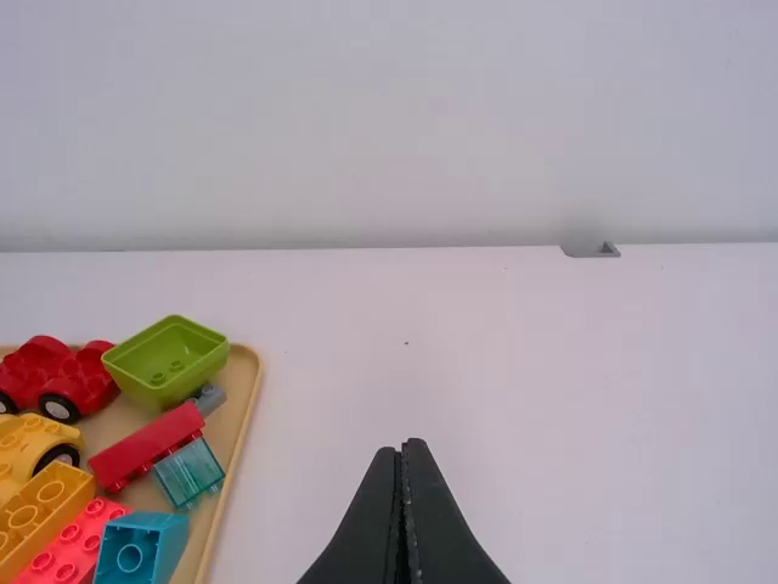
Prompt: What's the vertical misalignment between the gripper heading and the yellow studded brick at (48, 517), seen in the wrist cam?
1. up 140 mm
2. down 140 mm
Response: 2

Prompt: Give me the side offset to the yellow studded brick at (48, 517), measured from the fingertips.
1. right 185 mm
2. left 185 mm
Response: 2

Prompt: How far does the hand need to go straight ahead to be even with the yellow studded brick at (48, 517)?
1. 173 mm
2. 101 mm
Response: 2

